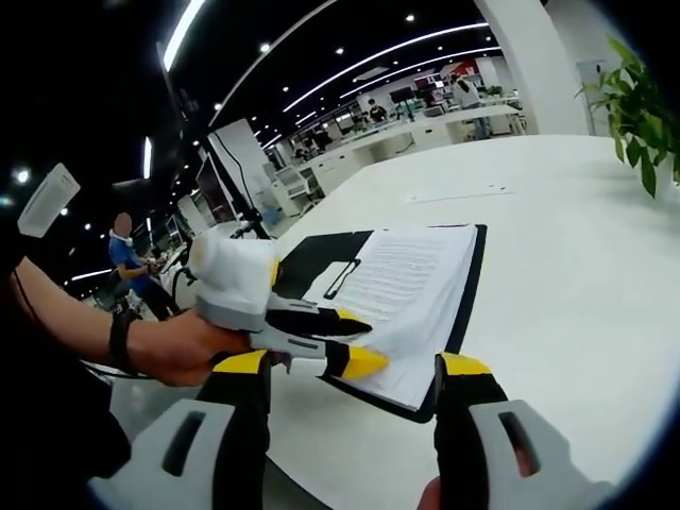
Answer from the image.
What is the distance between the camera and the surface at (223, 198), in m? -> about 0.582 metres
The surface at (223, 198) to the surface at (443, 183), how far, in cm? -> about 63.5 centimetres
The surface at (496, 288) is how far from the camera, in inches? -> about 9.2 inches
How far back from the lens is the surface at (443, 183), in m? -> about 0.553 metres
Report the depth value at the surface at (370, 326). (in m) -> about 0.268 metres
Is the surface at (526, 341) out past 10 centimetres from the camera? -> yep
